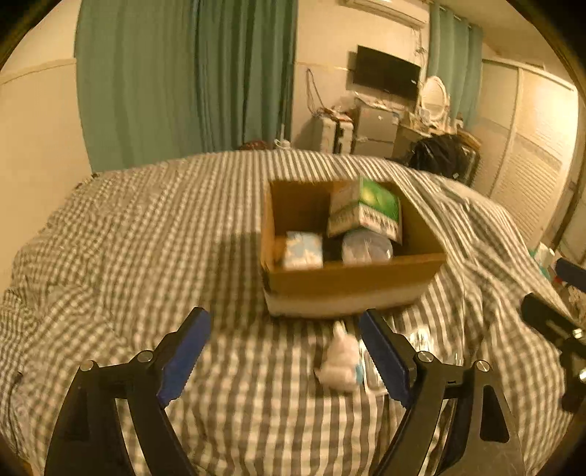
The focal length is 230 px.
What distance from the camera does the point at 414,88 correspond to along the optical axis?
158.6 centimetres

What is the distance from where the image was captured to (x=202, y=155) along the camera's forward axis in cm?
62.4

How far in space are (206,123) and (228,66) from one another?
64.1 centimetres

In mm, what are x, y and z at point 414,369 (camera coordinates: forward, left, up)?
(63, -46, -42)

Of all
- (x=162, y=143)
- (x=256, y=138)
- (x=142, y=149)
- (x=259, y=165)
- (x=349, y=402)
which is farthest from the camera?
(x=256, y=138)

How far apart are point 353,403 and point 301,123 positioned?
90.05 inches

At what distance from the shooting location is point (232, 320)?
0.925ft

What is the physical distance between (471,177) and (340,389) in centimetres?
288.0

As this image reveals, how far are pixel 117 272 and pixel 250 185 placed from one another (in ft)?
1.137

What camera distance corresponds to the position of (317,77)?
1.670m

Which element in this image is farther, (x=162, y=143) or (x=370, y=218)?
(x=162, y=143)

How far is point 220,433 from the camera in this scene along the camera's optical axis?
0.536ft

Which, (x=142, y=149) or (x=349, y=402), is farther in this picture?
(x=142, y=149)

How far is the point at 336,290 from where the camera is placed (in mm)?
231

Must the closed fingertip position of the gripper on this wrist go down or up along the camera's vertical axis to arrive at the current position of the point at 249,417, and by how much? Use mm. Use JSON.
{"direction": "down", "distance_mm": 130}

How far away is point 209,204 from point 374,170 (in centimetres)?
44.6

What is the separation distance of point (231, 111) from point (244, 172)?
1.879 metres

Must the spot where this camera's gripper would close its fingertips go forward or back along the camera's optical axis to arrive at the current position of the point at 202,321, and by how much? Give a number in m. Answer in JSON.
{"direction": "back", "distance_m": 0.032}

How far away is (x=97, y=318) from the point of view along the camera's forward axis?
246 mm

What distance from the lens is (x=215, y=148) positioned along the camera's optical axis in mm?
2115

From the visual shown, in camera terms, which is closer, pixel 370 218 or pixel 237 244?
pixel 370 218

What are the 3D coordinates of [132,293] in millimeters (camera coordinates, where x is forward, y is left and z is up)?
(291, 238, -66)

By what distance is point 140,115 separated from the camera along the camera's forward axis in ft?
2.859

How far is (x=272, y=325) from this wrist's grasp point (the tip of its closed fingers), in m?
0.156

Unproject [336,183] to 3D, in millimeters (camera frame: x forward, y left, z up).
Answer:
(349, -84, 109)

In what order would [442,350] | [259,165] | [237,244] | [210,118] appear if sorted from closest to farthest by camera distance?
[442,350], [237,244], [259,165], [210,118]

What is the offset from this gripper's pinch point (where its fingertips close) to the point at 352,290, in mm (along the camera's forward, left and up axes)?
(102, -73, -7)
